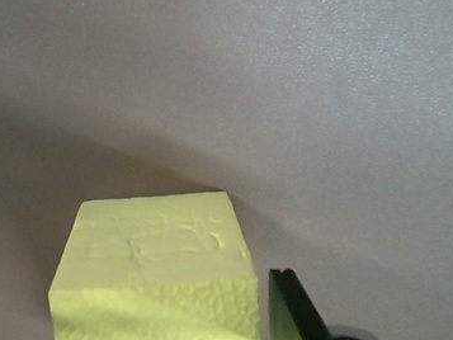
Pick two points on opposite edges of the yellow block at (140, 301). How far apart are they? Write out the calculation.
Actual size ≈ 5.7 cm
Endpoints: (51, 307), (257, 294)
Size in pixels = √((257 - 51)² + (307 - 294)²) = 206 px
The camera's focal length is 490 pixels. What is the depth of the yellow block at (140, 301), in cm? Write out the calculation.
Depth = focal length · actual size / size in pixels = 490 · 5.7 / 206 = 13.6 cm
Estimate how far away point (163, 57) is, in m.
0.184
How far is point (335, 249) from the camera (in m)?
0.199
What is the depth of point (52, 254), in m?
0.202
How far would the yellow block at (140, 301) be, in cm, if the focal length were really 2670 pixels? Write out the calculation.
Depth = focal length · actual size / size in pixels = 2670 · 5.7 / 206 = 73.9 cm
